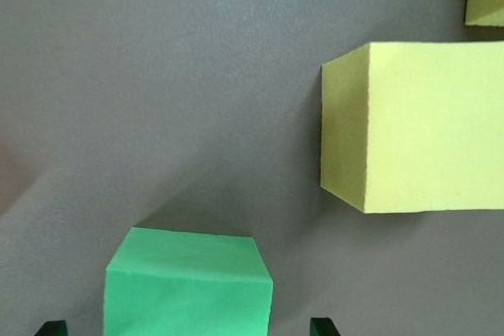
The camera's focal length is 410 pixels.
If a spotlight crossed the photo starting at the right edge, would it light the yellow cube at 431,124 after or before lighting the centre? before
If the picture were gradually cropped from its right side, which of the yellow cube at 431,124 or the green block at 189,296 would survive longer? the green block
